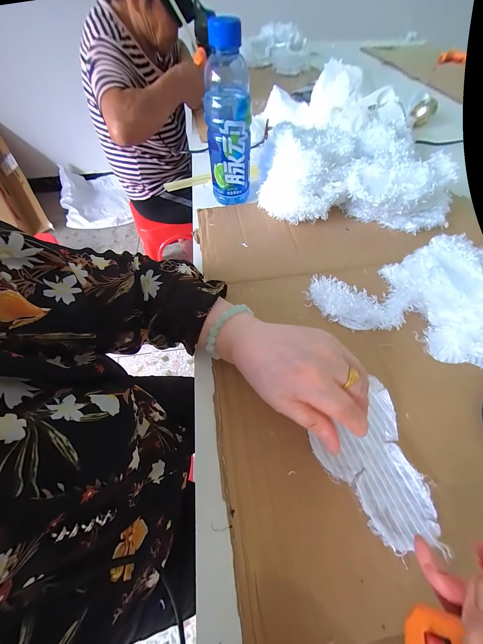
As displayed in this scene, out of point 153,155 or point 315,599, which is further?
point 153,155

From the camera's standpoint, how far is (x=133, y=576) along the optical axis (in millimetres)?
198

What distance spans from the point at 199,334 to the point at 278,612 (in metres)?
0.23

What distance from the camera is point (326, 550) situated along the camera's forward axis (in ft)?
0.58

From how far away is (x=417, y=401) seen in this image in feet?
0.80

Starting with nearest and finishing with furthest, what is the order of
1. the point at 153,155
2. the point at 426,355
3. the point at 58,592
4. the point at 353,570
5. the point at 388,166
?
the point at 58,592 < the point at 353,570 < the point at 426,355 < the point at 388,166 < the point at 153,155

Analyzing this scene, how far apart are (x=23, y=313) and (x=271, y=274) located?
27.7cm

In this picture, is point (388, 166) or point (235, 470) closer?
point (235, 470)

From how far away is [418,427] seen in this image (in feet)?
0.75

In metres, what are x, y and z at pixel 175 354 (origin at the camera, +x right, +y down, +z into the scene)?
(-0.346, 0.169, 1.106)

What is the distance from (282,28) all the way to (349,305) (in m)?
1.41

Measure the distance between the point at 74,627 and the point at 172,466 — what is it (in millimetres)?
139

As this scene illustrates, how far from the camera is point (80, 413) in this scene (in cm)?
17.2

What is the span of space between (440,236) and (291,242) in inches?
7.82

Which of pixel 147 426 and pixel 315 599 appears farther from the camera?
pixel 147 426

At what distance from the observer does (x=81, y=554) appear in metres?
0.16

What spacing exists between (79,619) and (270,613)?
0.14 meters

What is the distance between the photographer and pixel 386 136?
38.1 centimetres

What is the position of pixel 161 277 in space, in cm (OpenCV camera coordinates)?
(-9.4, -5.2, 25.0)

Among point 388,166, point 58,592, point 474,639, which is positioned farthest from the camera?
point 388,166

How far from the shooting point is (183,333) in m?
0.24

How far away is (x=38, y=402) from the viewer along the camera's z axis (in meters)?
0.16

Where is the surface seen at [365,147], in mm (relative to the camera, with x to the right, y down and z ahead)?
(245, -344, 418)
